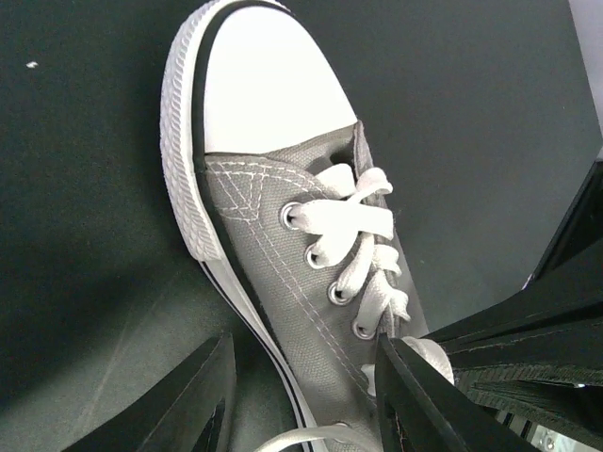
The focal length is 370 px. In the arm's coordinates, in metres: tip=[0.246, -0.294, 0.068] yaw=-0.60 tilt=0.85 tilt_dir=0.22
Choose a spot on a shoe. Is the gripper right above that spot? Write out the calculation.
Shoe: pixel (277, 188)
Going straight down, the gripper lands at: (207, 329)
Error right in the picture ≈ 0.003 m
Error up in the picture ≈ 0.049 m
Picture right, in the arm's axes = (cos(yaw), sin(yaw)) = (cos(-0.60), sin(-0.60)) = (0.825, -0.565)
Picture up, in the arm's axes = (-sin(yaw), cos(yaw)) = (0.565, 0.825)
Move = error right × picture right + error up × picture up = 0.003 × (0.825, -0.565) + 0.049 × (0.565, 0.825) = (0.030, 0.039) m
Target = tip + move = (0.246, -0.294) + (0.030, 0.039) = (0.276, -0.255) m
Length of the move = √(0.030² + 0.039²) = 0.049 m
Lined up (within 0.02 m)? 0.049 ≥ 0.02, so no
